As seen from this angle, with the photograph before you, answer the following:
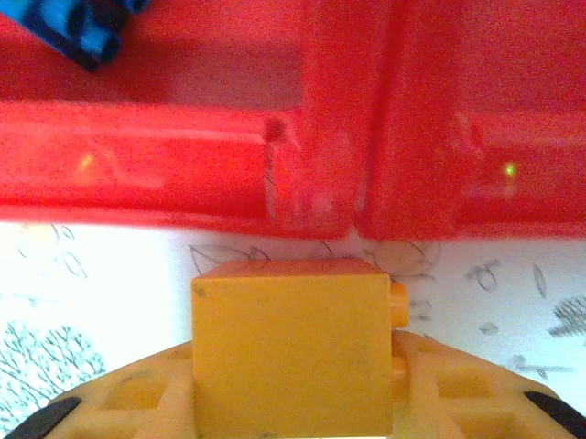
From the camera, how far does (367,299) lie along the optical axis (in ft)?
0.218

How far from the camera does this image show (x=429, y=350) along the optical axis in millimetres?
80

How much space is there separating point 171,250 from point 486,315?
90mm

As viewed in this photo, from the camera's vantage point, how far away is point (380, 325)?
0.218 ft

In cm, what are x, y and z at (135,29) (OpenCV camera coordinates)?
(-4.6, -5.5, 10.2)

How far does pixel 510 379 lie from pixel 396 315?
2.4 cm

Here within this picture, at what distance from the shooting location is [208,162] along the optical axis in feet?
0.198

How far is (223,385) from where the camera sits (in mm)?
65

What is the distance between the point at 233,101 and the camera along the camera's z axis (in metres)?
0.101

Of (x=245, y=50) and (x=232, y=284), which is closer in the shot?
(x=232, y=284)

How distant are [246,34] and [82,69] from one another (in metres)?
0.049

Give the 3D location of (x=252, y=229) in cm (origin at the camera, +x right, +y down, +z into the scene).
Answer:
(-0.9, 0.2, 7.0)

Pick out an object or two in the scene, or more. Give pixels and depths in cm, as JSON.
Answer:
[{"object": "blue lego", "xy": [78, 27], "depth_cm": 8.0}, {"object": "divider", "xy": [370, 110], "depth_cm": 4.7}, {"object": "red tray", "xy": [165, 155], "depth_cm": 6.0}, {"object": "orange lego", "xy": [288, 338], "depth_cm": 6.6}]

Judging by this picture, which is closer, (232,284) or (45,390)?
(232,284)

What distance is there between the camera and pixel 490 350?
0.323 feet

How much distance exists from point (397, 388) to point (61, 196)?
0.076 meters

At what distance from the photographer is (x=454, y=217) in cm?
6.3
